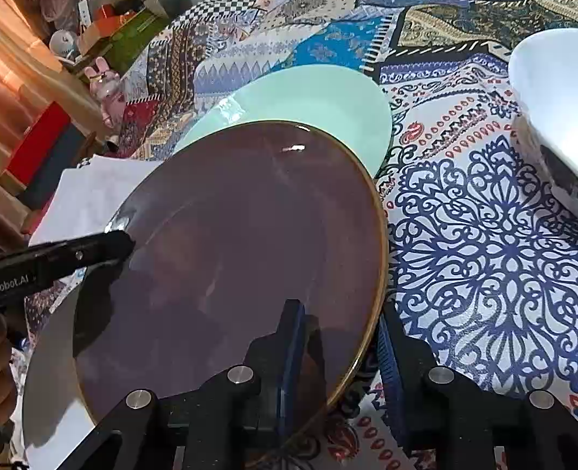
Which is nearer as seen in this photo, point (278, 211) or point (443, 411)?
point (443, 411)

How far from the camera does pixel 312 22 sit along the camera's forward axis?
16.74 inches

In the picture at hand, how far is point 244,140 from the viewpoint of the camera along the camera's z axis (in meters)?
0.20

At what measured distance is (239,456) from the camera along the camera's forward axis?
60mm

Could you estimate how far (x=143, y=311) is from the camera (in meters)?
0.18

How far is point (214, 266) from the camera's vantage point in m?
0.17

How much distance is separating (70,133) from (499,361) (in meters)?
1.12

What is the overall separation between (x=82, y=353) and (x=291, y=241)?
145 millimetres

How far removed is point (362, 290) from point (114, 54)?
4.912 ft

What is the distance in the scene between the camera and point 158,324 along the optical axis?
171 millimetres

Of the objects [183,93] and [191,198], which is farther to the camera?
[183,93]

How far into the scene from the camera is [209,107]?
0.48 m

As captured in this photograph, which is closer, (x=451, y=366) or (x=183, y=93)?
(x=451, y=366)

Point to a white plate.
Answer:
[50,392]

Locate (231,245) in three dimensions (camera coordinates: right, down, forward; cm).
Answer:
(-3.0, 0.5, 17.5)

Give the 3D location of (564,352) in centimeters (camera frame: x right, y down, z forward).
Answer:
(9.5, 4.3, 8.3)

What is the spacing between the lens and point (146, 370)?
0.16 meters

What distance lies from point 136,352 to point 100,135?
983mm
